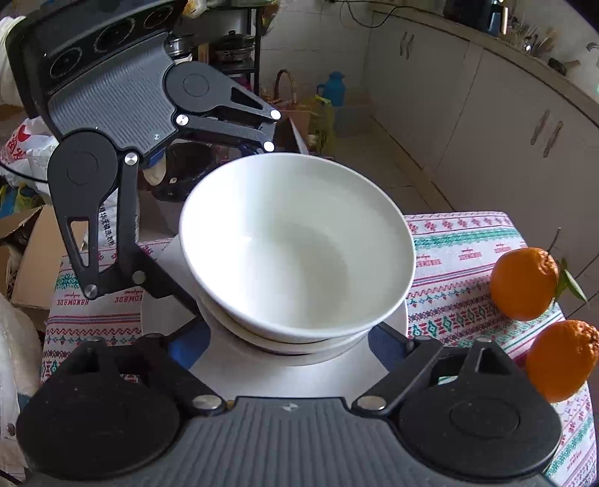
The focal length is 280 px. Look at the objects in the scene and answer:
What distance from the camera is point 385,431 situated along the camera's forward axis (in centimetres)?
4.6

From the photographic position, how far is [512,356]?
0.20m

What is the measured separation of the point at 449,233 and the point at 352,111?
1398 mm

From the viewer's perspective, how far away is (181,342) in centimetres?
10.3

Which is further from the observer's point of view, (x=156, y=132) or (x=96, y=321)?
(x=96, y=321)

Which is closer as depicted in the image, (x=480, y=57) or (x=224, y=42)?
(x=480, y=57)

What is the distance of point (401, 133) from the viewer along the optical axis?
4.166 feet

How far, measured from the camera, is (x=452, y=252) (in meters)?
0.28

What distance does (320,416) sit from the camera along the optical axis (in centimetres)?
5.2

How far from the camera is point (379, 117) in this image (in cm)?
141.9

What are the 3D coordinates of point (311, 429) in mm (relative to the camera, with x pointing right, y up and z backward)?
(4, -34, -48)

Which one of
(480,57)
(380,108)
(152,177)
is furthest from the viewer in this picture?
(380,108)

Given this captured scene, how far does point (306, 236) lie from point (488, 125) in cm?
102.4

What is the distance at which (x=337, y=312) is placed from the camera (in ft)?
0.42

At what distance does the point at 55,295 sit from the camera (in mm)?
203

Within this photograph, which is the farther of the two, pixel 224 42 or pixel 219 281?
pixel 224 42

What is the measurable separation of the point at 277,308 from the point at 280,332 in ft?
0.14

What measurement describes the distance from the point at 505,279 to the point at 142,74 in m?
0.34

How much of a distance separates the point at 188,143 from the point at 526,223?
3.915 feet

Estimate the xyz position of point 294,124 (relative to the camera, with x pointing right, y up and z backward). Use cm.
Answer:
(1.5, 47.8, -92.4)

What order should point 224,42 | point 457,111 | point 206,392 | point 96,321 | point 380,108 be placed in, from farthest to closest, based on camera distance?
1. point 380,108
2. point 224,42
3. point 457,111
4. point 96,321
5. point 206,392

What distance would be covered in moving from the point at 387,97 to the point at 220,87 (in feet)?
4.88

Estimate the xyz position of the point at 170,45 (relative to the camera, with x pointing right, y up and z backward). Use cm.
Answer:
(-50.3, 89.1, -83.6)
